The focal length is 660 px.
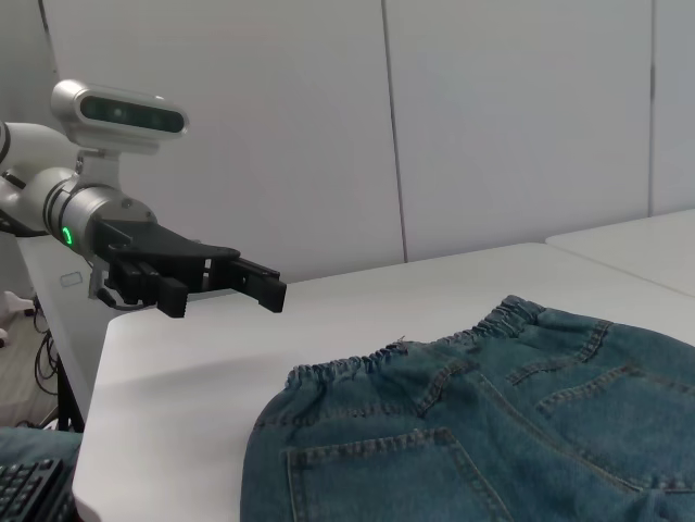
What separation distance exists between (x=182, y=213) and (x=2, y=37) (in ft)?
5.002

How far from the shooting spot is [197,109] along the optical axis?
2.679ft

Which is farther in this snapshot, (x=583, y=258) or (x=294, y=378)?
(x=583, y=258)

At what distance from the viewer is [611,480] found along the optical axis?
1.315 ft

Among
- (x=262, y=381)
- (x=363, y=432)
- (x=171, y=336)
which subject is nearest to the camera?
(x=363, y=432)

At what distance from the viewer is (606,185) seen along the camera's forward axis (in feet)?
3.248

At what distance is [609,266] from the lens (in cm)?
81.5

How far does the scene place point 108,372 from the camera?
2.173ft

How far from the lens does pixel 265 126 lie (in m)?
0.842

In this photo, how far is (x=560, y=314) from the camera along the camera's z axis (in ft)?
1.986

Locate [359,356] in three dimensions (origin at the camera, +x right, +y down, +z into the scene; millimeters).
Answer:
(5, 90, 628)

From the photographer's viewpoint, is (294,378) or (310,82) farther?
(310,82)

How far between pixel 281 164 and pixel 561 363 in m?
0.465

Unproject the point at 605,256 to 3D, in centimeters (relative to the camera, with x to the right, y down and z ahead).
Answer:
(32.6, -0.8, 86.1)

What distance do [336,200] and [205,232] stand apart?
17.9 cm

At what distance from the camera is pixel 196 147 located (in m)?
0.831

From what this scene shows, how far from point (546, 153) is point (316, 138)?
337 millimetres

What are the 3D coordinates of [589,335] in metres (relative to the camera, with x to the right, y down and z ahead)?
(0.202, 0.063, 0.570)

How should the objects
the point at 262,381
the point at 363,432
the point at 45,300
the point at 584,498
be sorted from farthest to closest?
the point at 45,300, the point at 262,381, the point at 363,432, the point at 584,498

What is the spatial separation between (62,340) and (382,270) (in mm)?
1094

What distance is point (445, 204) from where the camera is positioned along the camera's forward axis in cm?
93.6

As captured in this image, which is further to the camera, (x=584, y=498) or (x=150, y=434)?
(x=150, y=434)

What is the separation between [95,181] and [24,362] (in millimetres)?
2146
